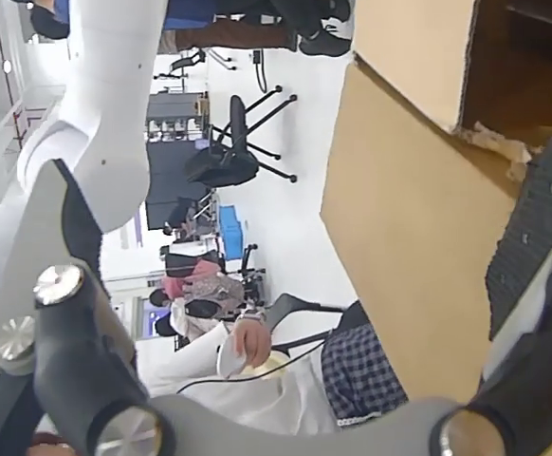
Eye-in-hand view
Along the viewing direction, how far away is the point at (508,203) (centimeters)? Just the number. Answer: 15.5
dist the point at (413,290) to the point at (417,248) (centimeters)? Just the number. Answer: 2.2
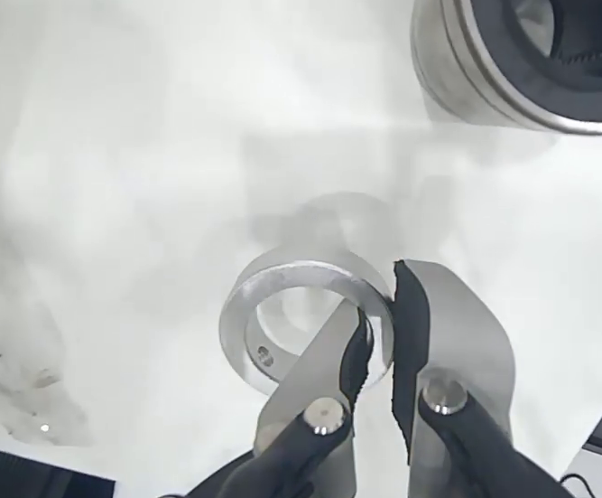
Along the viewing direction, how far away is the point at (71,227) (centimeters)? Just the number. Answer: 16.3
dist the point at (229,380) to the point at (129,254) (centimeters)? Just the number. Answer: 5.8
